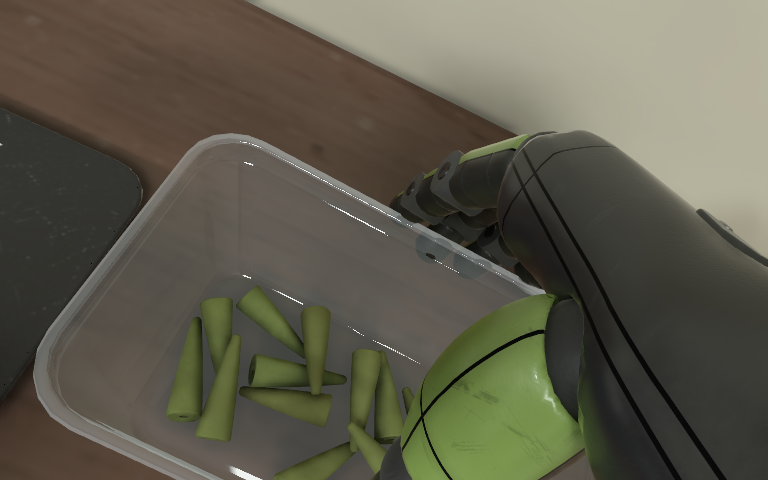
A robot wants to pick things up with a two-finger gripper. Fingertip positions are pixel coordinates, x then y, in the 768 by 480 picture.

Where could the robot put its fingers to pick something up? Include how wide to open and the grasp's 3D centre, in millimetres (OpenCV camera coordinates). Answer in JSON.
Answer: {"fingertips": [[161, 335], [347, 412]], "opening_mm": 89, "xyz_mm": [-57, 60, 257]}

